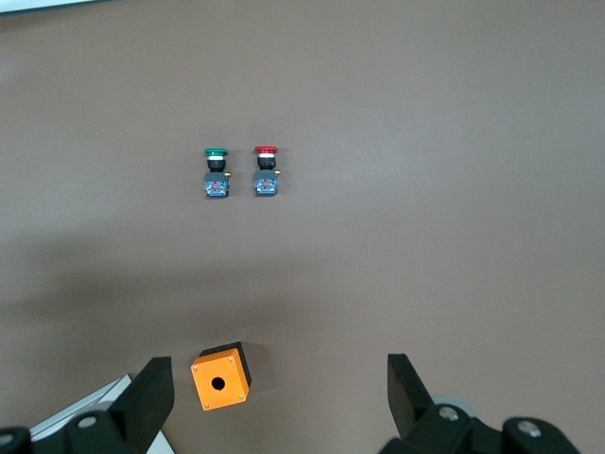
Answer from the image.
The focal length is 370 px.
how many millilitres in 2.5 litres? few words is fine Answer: 2,500 millilitres
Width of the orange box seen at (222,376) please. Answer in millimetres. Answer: Approximately 82 mm
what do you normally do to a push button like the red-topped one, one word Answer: Press
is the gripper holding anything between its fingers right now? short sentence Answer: No, the two push-button parts and the block are all lying clear of the fingers.
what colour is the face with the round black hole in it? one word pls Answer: Orange
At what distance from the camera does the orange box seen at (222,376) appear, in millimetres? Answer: Approximately 582 mm
